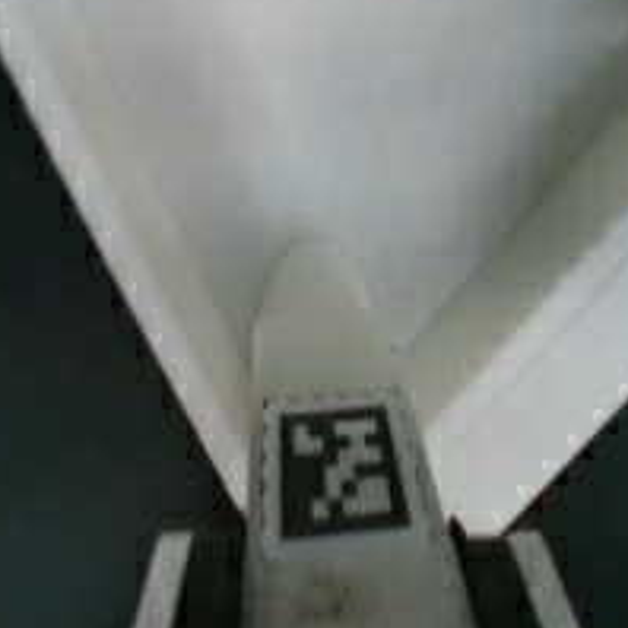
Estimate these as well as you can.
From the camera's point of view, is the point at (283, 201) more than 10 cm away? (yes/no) yes
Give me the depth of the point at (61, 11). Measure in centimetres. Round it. That's 12 cm.
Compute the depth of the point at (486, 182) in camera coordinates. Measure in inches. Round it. The point at (486, 182) sits about 5 in away.
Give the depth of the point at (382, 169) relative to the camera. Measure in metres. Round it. I'd say 0.14 m.
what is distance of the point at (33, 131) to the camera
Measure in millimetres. About 131 mm from the camera.
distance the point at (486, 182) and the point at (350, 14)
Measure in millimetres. Straight line: 46 mm.
